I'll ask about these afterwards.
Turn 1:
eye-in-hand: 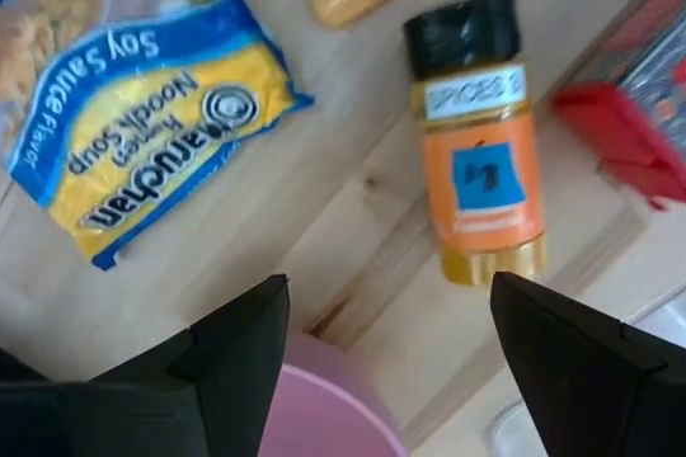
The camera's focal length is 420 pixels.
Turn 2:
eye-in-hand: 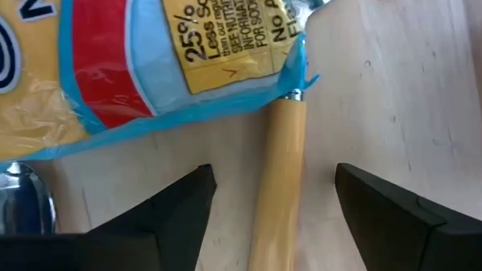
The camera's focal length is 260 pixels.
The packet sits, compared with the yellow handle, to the left in the photo.
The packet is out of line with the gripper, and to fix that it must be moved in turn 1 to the right.
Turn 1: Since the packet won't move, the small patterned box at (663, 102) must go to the left in the image to meet it.
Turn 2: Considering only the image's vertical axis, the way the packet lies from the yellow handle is up.
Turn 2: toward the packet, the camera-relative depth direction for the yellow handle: closer
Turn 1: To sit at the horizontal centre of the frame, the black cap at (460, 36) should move left.
